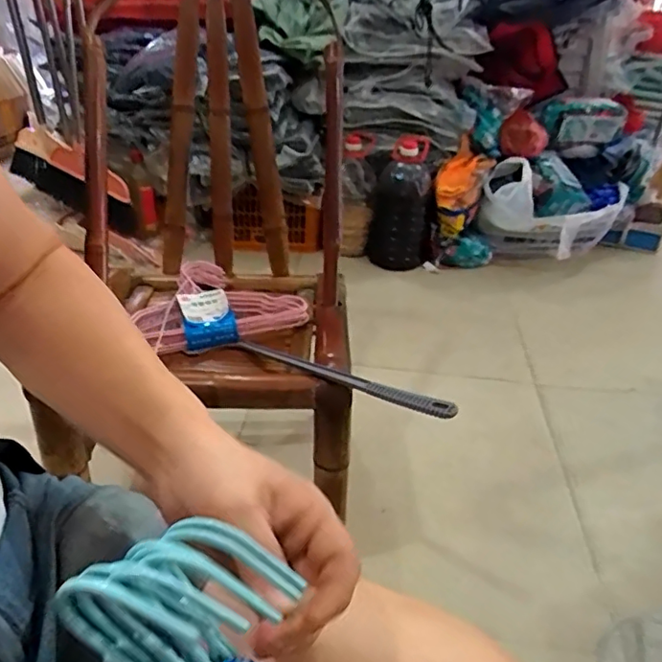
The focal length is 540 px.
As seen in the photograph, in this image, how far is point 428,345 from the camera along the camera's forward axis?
135.0 cm

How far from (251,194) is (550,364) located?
93.1 cm

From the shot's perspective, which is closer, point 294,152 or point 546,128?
point 294,152

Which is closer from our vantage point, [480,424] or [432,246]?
[480,424]

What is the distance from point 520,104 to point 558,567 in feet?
3.935

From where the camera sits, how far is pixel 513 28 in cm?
154.4

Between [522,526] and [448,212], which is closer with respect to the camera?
[522,526]

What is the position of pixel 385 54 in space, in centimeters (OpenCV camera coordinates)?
(14.5, -75.0, 155.6)

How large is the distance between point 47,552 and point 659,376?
54.60 inches

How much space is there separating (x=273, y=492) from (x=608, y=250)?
70.89 inches

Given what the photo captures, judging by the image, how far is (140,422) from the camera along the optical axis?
29.8 cm

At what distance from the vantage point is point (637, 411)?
3.849ft

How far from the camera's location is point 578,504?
952mm

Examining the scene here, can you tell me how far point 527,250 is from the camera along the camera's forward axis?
1.701 m

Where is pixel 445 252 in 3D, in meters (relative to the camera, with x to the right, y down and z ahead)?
(0.330, -0.223, 1.623)

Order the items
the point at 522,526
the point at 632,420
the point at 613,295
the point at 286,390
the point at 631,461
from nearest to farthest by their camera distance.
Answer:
the point at 286,390, the point at 522,526, the point at 631,461, the point at 632,420, the point at 613,295

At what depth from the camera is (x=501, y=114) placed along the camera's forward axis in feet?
5.162

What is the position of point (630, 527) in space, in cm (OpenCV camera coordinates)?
(49.8, 32.9, 91.6)

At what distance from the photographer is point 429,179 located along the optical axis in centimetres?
154.7

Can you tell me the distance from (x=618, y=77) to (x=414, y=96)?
733 mm

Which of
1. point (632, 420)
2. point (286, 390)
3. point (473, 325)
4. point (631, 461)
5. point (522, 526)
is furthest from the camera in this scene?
point (473, 325)

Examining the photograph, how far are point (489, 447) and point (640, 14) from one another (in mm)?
1530

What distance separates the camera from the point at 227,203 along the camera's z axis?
2.937 feet
